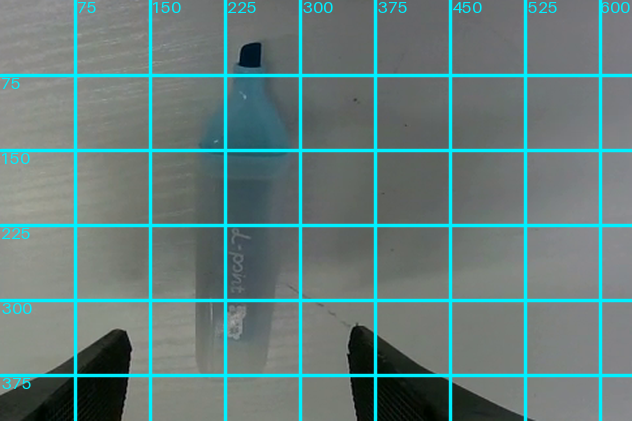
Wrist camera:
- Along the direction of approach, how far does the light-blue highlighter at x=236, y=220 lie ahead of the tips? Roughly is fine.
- About 2 centimetres
